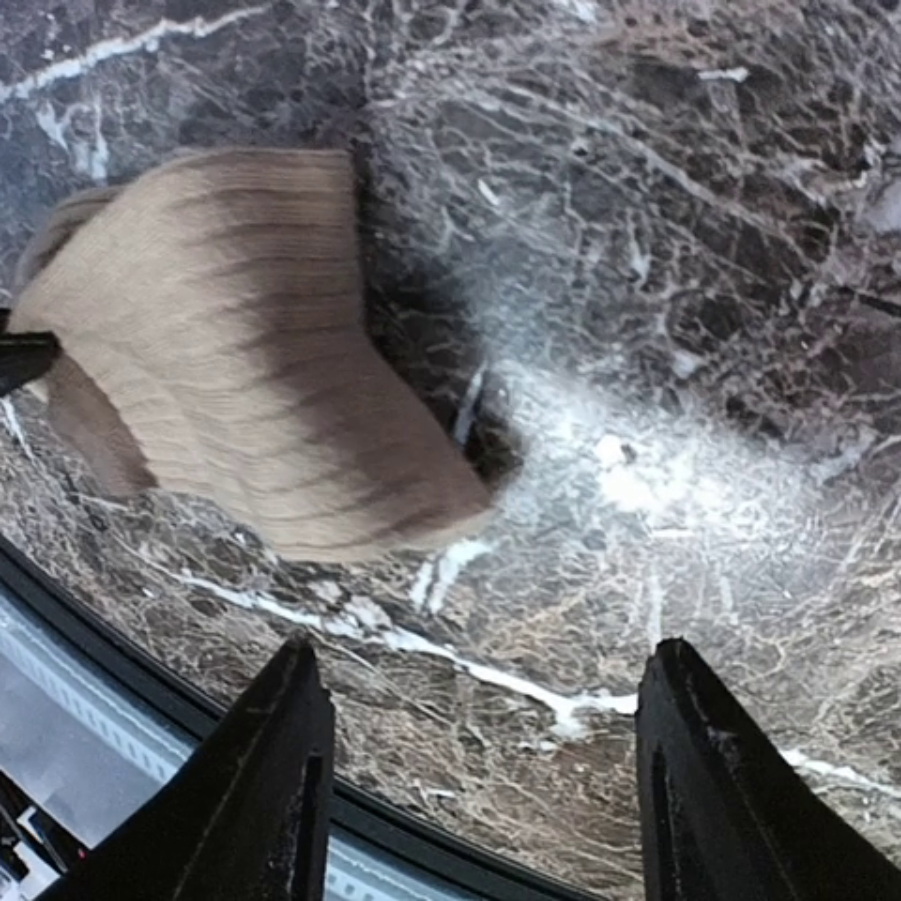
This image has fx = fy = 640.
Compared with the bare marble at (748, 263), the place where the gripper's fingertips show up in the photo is lower.
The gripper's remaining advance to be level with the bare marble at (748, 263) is 59 millimeters.
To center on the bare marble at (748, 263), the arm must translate right.
